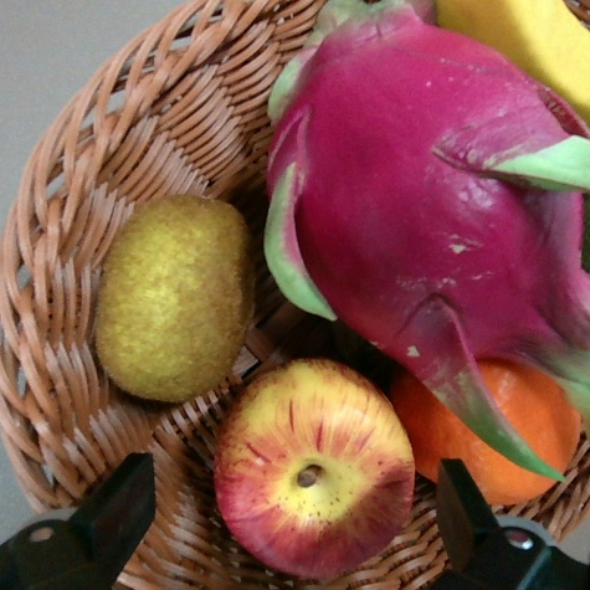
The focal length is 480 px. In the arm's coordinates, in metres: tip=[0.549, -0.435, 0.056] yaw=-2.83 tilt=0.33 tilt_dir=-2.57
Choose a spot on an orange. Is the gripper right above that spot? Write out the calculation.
Orange: at (531, 413)
Where the gripper would land: (296, 485)
Offset right in the picture ≈ 0.081 m
Offset up in the picture ≈ 0.022 m
Picture right, in the arm's axes = (cos(yaw), sin(yaw)) = (cos(-2.83), sin(-2.83)) = (-0.952, -0.307)
Picture up, in the arm's axes = (-sin(yaw), cos(yaw)) = (0.307, -0.952)
Move = offset right × picture right + offset up × picture up = 0.081 × (-0.952, -0.307) + 0.022 × (0.307, -0.952) = (-0.070, -0.046) m
New position = tip + move = (0.549, -0.435) + (-0.070, -0.046) = (0.479, -0.481) m
Distance to move = √((-0.070)² + (-0.046)²) = 0.084 m
Lined up (within 0.02 m)? 0.084 ≥ 0.02, so no
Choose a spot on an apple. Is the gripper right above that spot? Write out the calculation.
Apple: at (313, 467)
Where the gripper would land: (296, 485)
Offset right in the picture ≈ 0.004 m
Offset up in the picture ≈ 0.007 m
Picture right, in the arm's axes = (cos(yaw), sin(yaw)) = (cos(-2.83), sin(-2.83)) = (-0.952, -0.307)
Picture up, in the arm's axes = (-sin(yaw), cos(yaw)) = (0.307, -0.952)
Move = offset right × picture right + offset up × picture up = 0.004 × (-0.952, -0.307) + 0.007 × (0.307, -0.952) = (-0.002, -0.008) m
New position = tip + move = (0.549, -0.435) + (-0.002, -0.008) = (0.547, -0.443) m
Distance to move = √((-0.002)² + (-0.008)²) = 0.008 m
Lined up (within 0.02 m)? 0.008 < 0.02, so yes
